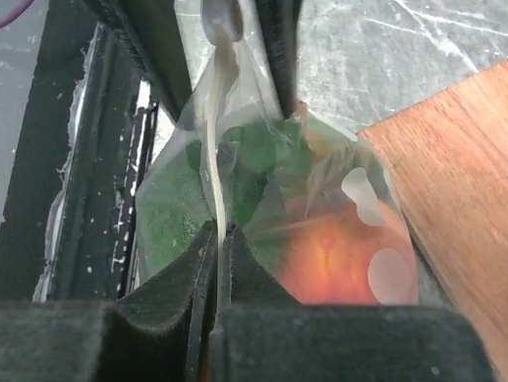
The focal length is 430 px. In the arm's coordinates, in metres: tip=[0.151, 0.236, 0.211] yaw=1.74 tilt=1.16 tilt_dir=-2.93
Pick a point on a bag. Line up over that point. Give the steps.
Bag: pixel (269, 173)
Where the gripper would land: (254, 273)
Offset right in the image: about 0.017 m
Offset up in the image: about 0.023 m
Image right, in the arm's axes = (cos(yaw), sin(yaw)) = (cos(1.74), sin(1.74)) = (-0.168, 0.986)
Image up, in the arm's axes = (-sin(yaw), cos(yaw)) = (-0.986, -0.168)
Move = offset right * image right + offset up * image up = 0.017 * (-0.168, 0.986) + 0.023 * (-0.986, -0.168) = (-0.026, 0.013) m
Target = tip + move = (0.151, 0.236) + (-0.026, 0.013) = (0.125, 0.249) m
Distance to move = sqrt((-0.026)^2 + 0.013^2) = 0.029 m
Lined up to begin with (within 0.02 m)? 0.029 >= 0.02, so no
